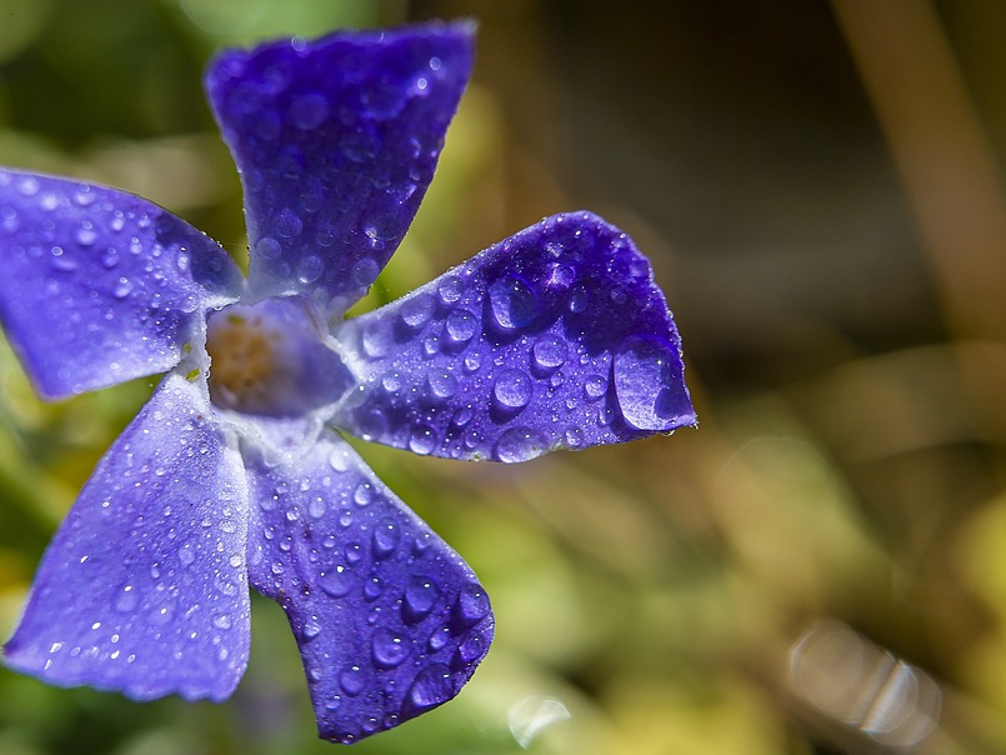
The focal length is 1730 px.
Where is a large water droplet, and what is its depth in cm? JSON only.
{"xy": [649, 385], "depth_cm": 9.0}
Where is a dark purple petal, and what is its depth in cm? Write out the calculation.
Position in the image: (524, 350)
Opposite edges: (359, 385), (671, 320)
Size in the image = sqrt((671 - 359)**2 + (385 - 320)**2) = 319 px
Actual size ~ 1.7 cm
Depth = focal length * actual size / size in the image = 1730 * 1.7 / 319 = 9.2 cm
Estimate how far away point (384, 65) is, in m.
0.09
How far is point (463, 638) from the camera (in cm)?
9.2
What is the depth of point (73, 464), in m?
0.13
